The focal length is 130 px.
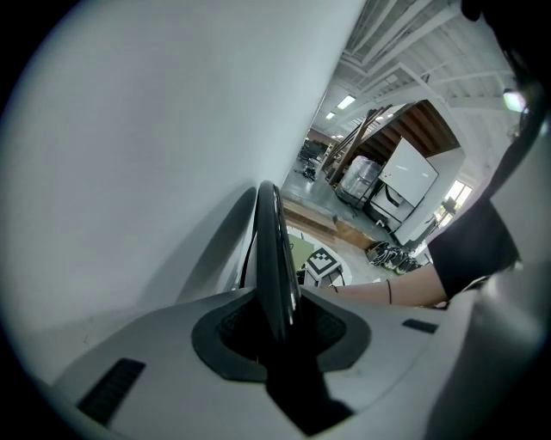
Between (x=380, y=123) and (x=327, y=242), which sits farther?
(x=380, y=123)

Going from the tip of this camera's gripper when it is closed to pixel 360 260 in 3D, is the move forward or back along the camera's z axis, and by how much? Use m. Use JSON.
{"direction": "forward", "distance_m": 1.773}

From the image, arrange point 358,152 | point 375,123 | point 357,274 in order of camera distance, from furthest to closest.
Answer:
point 358,152 → point 375,123 → point 357,274

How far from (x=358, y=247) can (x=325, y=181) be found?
2.275 m

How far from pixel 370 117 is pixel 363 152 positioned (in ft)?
3.211

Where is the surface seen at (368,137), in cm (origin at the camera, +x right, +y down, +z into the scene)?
(221.4, -205.9, 245.4)

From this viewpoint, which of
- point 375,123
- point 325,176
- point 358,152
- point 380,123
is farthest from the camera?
point 325,176

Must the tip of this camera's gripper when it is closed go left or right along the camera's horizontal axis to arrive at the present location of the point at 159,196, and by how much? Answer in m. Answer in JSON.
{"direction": "left", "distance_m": 0.069}

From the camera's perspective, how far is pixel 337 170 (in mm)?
3444

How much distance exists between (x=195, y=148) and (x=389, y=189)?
3.508 m

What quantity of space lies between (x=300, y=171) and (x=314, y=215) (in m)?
1.966

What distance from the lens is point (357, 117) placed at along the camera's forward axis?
347.1cm

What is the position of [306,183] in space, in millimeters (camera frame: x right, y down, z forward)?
(652, -874, 2839)

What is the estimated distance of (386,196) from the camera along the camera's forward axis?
2.422 meters

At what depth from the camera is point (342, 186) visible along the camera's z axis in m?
2.891

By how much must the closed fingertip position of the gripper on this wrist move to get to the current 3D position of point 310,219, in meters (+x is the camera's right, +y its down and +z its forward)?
(0.457, -0.086, 1.731)

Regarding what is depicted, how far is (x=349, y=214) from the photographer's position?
236.1 centimetres

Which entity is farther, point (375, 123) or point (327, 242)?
point (375, 123)

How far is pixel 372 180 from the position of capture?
240.8 cm

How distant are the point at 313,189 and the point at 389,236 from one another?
2.072 meters

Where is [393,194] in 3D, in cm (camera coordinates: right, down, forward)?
(261.0, -61.7, 232.4)

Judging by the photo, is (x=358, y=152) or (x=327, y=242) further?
(x=358, y=152)

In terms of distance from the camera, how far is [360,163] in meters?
2.492

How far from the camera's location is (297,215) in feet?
6.037

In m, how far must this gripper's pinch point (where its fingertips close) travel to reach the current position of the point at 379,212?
3.474

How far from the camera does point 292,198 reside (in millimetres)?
2087

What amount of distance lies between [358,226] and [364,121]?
115.90 inches
